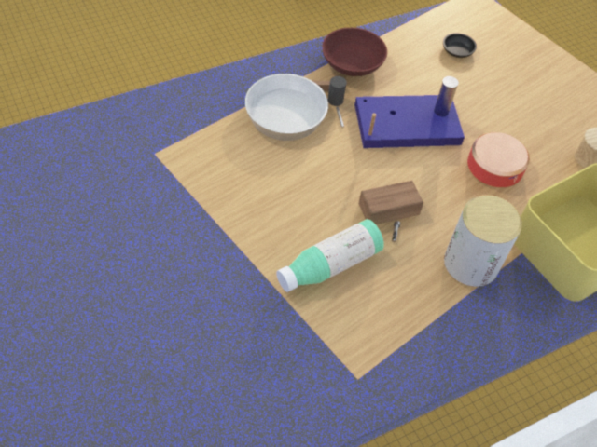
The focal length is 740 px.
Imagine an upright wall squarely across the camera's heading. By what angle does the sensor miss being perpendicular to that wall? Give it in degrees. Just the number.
36

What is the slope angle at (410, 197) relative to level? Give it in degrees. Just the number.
0

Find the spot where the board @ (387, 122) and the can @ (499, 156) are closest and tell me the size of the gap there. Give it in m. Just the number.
0.018

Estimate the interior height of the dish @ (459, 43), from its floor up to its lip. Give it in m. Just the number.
0.012

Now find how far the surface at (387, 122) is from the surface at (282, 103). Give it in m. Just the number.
0.167

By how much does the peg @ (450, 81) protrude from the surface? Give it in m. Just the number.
0.062

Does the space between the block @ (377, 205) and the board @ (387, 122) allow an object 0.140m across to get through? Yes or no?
no

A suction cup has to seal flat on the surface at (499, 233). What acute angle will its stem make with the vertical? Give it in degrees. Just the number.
1

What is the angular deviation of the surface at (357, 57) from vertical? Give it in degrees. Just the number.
89

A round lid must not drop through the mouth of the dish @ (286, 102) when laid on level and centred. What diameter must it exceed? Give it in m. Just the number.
0.121

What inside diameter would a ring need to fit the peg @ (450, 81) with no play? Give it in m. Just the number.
0.023

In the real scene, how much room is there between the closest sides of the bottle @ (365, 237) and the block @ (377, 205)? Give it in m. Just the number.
0.016

